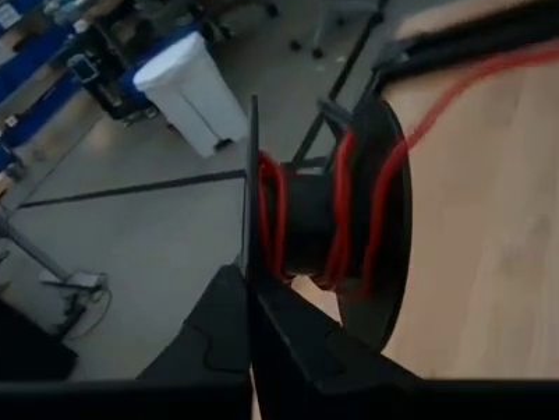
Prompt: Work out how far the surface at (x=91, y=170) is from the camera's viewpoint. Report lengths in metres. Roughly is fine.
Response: 3.8 m.

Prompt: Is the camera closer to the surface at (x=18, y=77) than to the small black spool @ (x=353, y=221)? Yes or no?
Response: No.

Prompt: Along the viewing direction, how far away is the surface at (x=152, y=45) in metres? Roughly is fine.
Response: 3.4 m.

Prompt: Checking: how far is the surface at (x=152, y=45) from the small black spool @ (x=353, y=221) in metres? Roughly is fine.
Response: 3.7 m.

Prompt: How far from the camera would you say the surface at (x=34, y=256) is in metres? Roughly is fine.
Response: 2.4 m.

